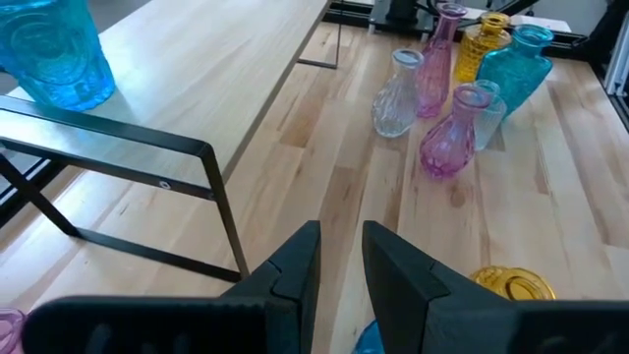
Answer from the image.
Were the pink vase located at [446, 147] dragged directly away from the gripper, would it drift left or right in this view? right
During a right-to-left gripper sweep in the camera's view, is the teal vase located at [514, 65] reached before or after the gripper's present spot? before
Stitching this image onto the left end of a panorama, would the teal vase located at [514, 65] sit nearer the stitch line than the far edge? yes
